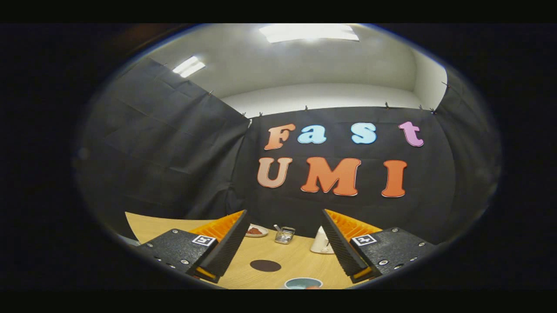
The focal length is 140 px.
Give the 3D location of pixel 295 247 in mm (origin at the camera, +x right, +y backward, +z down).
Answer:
(66, -586, 486)

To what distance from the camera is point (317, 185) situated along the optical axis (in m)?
0.953

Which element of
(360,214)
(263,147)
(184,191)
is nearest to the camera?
(360,214)

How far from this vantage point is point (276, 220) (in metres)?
1.031

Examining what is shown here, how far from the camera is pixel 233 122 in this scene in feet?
4.781

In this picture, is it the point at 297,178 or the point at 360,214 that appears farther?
the point at 297,178

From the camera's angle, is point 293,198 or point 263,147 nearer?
point 293,198

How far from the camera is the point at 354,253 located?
2.49 inches

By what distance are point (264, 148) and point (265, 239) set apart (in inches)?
37.65

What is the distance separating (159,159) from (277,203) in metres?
1.046

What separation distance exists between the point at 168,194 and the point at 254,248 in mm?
866

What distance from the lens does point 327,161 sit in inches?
38.18

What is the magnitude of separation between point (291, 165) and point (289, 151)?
0.146 metres

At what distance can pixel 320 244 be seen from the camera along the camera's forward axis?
0.483m

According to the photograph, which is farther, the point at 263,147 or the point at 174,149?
the point at 263,147

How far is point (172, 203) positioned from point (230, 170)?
2.295 feet

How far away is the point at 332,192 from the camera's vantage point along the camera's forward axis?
2.869ft

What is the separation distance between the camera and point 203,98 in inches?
44.51

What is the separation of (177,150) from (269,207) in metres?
0.951

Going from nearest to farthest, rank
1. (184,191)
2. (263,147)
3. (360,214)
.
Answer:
(360,214) → (184,191) → (263,147)

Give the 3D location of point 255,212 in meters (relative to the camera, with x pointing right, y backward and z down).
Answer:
(-0.233, -1.180, 0.510)

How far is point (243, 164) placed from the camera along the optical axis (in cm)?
140.6

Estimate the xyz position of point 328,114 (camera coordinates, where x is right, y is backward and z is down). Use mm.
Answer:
(400, -1121, -473)
